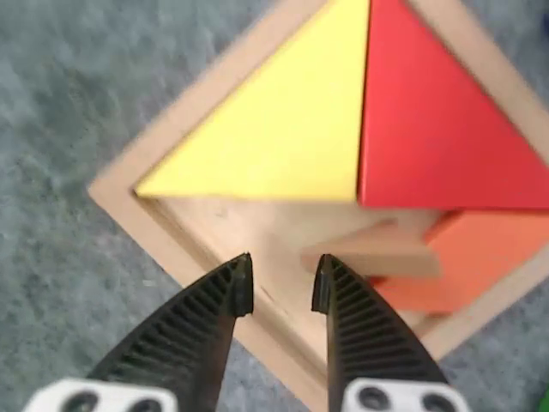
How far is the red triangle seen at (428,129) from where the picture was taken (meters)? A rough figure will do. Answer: 0.12 meters.
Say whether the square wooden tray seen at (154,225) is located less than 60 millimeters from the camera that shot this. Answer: No.
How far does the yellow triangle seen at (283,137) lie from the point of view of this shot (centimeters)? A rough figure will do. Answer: About 12 centimeters from the camera.
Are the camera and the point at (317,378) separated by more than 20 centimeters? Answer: No.
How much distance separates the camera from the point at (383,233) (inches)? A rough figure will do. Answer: Around 5 inches.
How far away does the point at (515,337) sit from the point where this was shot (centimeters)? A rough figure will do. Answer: I'd say 14 centimeters.
